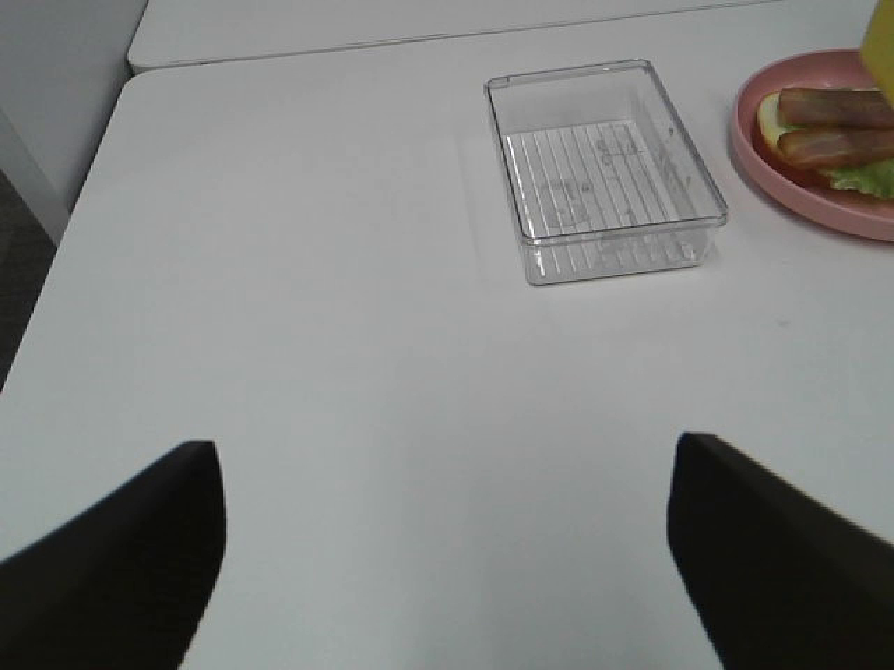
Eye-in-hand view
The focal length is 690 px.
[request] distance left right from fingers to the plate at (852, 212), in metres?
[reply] 0.278 m right
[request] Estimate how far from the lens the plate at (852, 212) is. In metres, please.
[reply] about 0.465 m
